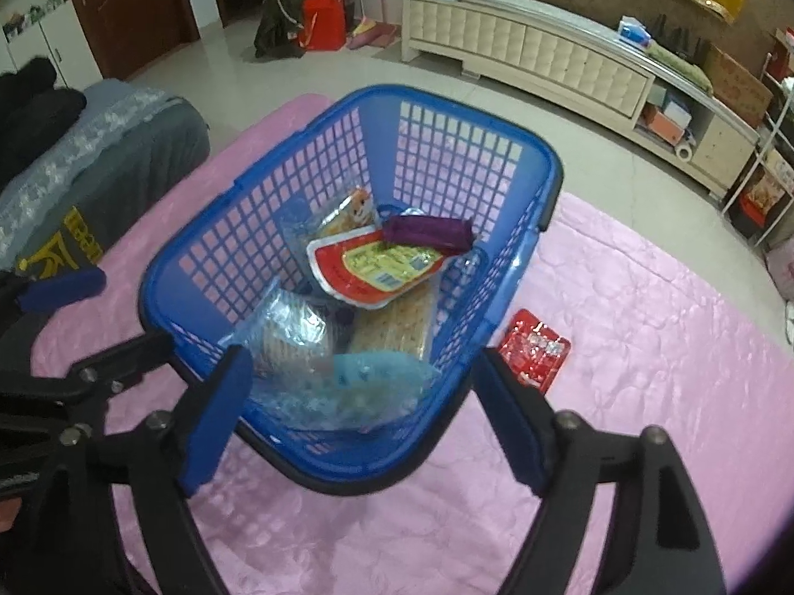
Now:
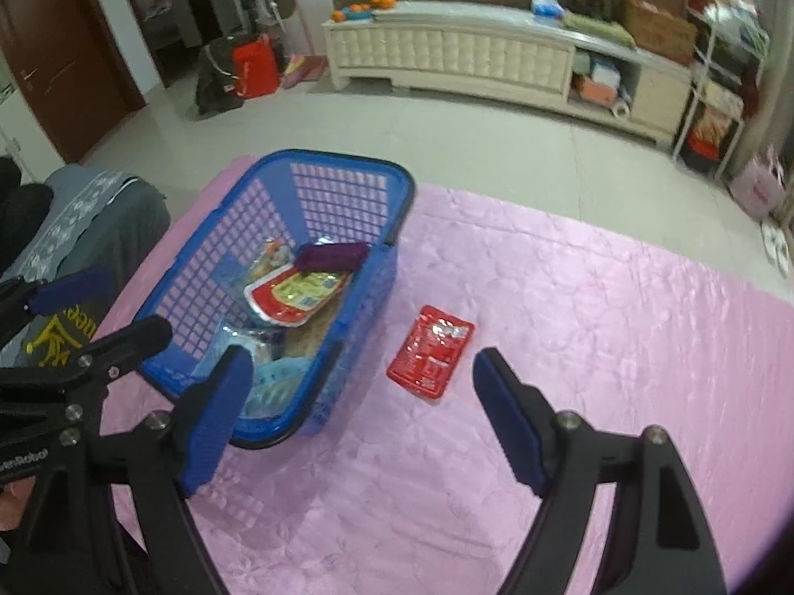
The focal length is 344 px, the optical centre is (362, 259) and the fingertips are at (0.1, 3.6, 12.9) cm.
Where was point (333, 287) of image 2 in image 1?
[422, 268]
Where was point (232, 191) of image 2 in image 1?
[325, 115]
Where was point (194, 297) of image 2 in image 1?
[245, 240]
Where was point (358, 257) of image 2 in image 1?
[465, 237]
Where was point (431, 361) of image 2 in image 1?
[523, 377]
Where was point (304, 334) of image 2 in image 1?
[380, 318]
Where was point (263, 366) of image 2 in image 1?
[342, 358]
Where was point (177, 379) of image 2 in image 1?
[201, 349]
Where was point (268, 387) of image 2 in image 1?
[350, 390]
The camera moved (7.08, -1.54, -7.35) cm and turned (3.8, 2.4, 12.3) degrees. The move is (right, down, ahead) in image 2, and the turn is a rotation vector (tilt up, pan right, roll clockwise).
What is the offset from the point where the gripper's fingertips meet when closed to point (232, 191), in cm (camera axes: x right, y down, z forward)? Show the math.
Match in image 1: (325, 115)
Lens distortion: too large to triangulate
Depth by eye ≈ 32.7 cm
Right of the camera ≈ -13.3 cm
Down from the camera ≈ -6.9 cm
Offset = (right, down, depth) − fingertips = (-13.3, -6.9, 32.7) − (0.1, 3.6, 12.9) = (-13.4, -10.5, 19.8) cm
Between the fingers? no
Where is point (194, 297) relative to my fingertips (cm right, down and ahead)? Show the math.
Match in image 1: (245, 240)
Lens distortion: too large to triangulate
Depth by eye ≈ 30.3 cm
Right of the camera ≈ -16.4 cm
Down from the camera ≈ 3.7 cm
Offset = (right, down, depth) − fingertips = (-16.4, 3.7, 30.3) − (0.1, 3.6, 12.9) = (-16.5, 0.1, 17.4) cm
Between the fingers? no
